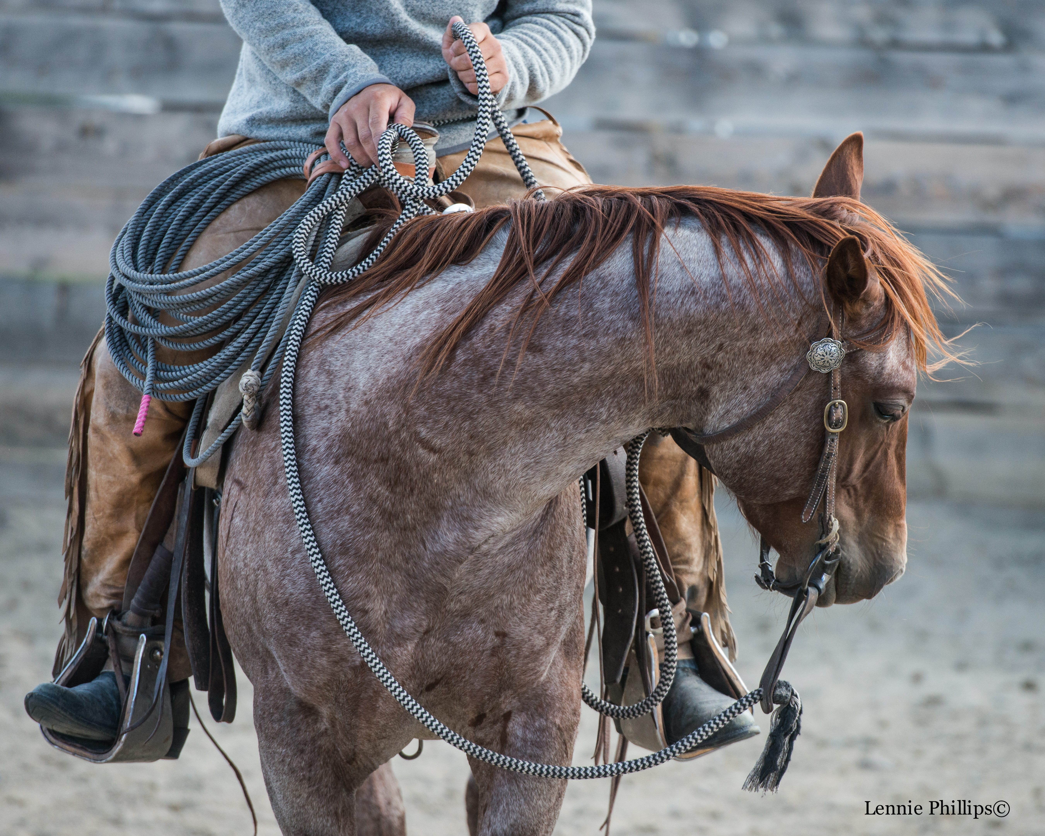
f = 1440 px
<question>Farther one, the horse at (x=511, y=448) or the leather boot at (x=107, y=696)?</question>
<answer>the leather boot</answer>
